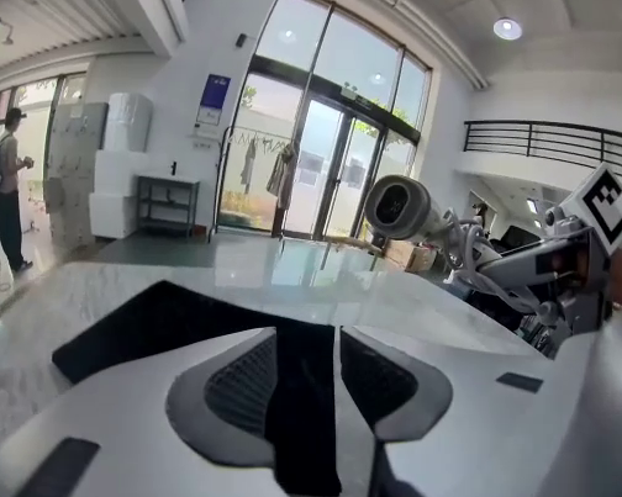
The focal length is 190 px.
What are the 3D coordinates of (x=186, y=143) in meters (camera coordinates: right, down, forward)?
(-1.504, -1.255, 1.805)

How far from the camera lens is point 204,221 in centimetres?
225.8

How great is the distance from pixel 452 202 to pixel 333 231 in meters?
3.07

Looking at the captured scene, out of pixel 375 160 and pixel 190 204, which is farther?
pixel 375 160

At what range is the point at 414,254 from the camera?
291.0 centimetres

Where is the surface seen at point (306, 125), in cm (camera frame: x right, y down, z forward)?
(-6.3, -182.9, 242.9)

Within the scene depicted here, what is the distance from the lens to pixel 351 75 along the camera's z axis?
2249 mm

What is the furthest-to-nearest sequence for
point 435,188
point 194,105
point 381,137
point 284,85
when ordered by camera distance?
point 435,188, point 381,137, point 284,85, point 194,105

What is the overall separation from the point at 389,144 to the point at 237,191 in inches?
108.44

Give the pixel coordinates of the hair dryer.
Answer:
(401, 207)

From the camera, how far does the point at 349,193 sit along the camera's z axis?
3125 millimetres

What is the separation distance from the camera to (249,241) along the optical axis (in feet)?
8.28

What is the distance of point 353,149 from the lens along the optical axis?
282.6 centimetres

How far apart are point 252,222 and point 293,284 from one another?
7.984ft

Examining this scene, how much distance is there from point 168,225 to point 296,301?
7.630 ft

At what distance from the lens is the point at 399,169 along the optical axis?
3.24m

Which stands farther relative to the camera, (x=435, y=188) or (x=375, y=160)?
(x=435, y=188)

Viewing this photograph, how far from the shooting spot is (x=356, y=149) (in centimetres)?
283.9
